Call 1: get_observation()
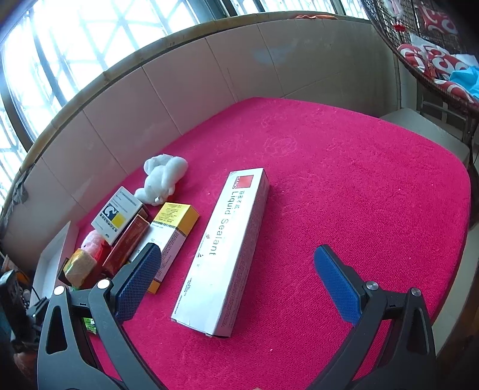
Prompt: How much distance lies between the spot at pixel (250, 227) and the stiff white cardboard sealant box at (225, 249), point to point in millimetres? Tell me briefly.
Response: Best guess: 31 millimeters.

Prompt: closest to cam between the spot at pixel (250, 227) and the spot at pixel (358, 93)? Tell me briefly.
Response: The spot at pixel (250, 227) is nearer the lens.

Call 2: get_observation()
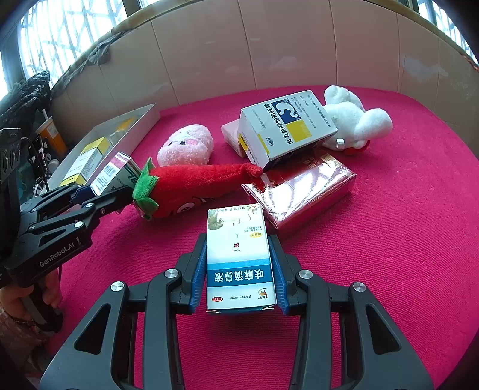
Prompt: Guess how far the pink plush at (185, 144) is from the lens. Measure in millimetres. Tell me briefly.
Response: I'd estimate 179 millimeters.

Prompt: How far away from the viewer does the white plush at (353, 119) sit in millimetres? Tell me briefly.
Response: Estimated at 151 millimeters.

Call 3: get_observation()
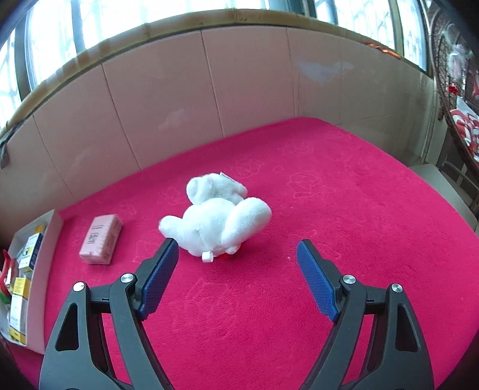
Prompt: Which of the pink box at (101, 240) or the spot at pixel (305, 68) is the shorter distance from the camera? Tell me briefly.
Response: The pink box at (101, 240), it seems.

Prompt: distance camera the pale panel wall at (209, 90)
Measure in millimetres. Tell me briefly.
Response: Looks like 319 millimeters.

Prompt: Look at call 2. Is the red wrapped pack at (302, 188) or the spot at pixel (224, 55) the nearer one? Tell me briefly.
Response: Closer: the red wrapped pack at (302, 188)

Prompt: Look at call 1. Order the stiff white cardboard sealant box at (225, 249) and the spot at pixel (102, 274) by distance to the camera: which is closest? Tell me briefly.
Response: The stiff white cardboard sealant box at (225, 249), it seems.

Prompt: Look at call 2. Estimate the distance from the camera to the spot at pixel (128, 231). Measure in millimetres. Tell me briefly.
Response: Close to 170 millimeters.

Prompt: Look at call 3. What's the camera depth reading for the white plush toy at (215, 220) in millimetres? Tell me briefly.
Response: 166 millimeters from the camera.

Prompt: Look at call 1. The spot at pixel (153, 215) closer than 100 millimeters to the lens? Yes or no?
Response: No.

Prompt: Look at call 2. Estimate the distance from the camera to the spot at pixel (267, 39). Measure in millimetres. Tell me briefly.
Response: Around 276 millimeters.

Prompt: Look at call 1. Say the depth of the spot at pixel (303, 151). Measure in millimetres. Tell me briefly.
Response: Depth: 239 millimeters.

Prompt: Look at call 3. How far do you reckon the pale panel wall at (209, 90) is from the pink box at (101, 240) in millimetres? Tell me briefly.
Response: Looks like 320 millimeters.

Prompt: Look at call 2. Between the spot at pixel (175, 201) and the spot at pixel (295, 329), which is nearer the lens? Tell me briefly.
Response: The spot at pixel (295, 329) is the nearer one.

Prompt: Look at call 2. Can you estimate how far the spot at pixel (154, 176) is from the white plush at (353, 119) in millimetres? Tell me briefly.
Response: The distance is about 197 millimeters.

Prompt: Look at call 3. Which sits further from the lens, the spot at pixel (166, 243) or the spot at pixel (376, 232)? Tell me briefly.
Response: That would be the spot at pixel (376, 232).

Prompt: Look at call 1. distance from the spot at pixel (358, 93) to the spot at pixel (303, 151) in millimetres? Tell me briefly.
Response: Roughly 928 millimeters in a straight line.

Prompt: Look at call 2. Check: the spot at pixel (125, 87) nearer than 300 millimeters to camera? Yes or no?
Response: No.

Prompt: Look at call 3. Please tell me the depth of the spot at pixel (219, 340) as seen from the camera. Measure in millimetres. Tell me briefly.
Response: Somewhere near 122 millimeters.

